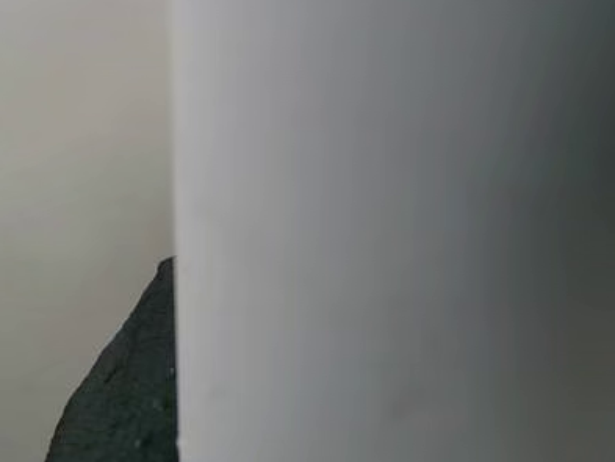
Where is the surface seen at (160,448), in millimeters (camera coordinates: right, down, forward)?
(-15, 22, 65)

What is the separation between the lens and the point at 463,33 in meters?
0.052

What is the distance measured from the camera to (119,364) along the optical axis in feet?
0.239

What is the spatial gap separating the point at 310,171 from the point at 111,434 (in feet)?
0.113

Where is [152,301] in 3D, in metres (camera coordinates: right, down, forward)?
(-0.021, 0.009, 0.085)

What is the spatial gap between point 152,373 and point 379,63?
1.63 inches

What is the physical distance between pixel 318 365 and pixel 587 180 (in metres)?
0.029

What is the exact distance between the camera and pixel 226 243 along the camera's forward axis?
0.206 ft

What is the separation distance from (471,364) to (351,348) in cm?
1.1

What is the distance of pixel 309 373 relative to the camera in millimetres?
62

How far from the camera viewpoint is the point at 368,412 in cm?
6.1

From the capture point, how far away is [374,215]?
0.190 feet

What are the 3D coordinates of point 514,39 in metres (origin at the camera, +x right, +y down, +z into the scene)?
(0.016, -0.015, 0.051)

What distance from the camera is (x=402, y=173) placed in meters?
0.056

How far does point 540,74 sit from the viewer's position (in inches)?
2.00

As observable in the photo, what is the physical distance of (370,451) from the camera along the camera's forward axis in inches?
2.43

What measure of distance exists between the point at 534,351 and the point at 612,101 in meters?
0.022
